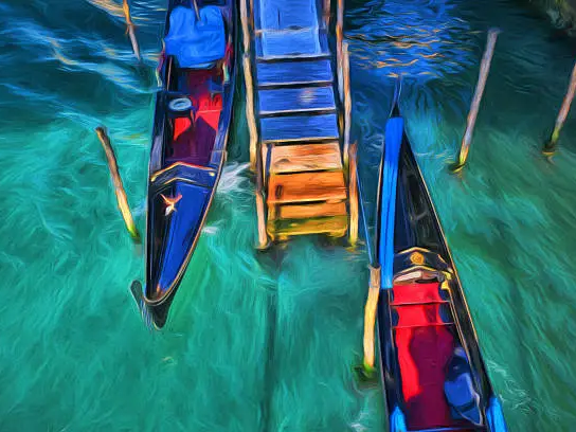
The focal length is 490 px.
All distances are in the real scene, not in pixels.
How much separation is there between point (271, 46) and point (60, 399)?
15.7ft

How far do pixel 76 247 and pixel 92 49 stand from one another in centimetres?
463

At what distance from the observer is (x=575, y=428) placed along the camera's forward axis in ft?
13.7

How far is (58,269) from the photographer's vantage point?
5.51 meters

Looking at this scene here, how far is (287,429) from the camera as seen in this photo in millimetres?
4246

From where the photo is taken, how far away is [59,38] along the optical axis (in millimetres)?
8946

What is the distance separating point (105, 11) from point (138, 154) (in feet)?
14.2

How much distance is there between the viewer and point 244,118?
7236 mm

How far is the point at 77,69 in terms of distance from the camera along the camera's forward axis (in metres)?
8.34

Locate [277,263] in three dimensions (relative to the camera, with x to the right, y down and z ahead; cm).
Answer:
(-11, 53, 545)

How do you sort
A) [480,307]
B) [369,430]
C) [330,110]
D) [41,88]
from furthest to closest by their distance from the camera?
[41,88] > [330,110] > [480,307] > [369,430]

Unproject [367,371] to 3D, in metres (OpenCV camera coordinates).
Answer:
(0.73, 1.42, 4.44)

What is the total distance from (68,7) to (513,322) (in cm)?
959

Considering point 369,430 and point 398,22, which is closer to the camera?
point 369,430

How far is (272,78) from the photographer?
6191mm

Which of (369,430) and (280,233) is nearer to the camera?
(369,430)

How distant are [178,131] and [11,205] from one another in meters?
2.34

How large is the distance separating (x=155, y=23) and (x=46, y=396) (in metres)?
7.24

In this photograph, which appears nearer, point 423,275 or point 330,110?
point 423,275

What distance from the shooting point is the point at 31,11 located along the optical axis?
9.50m

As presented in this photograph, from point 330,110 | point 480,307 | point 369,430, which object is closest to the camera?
point 369,430

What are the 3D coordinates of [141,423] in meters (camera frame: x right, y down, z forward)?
(-1.29, 1.83, 4.31)

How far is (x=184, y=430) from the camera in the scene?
4.27 meters
